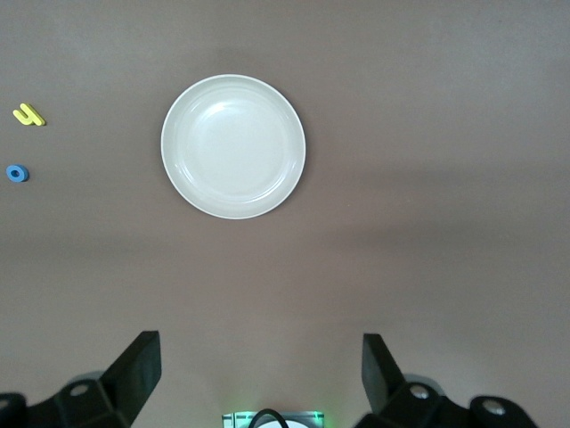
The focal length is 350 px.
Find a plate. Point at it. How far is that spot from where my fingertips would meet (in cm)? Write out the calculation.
Where the fingertips would meet: pixel (264, 341), depth ≈ 16.4 cm
Plate: pixel (232, 146), depth ≈ 49.3 cm
Ahead = object depth − fingertip depth = 49.3 − 16.4 = 32.9 cm
Right of the fingertips ≈ -6.7 cm
Down from the fingertips ≈ -15.8 cm
Straight-line distance = √(ahead² + right² + down²) = √(32.9² + (-6.7)² + (-15.8)²) = 37.1 cm
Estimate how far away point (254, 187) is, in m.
0.513
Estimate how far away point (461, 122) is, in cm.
49.6
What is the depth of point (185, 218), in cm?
53.3
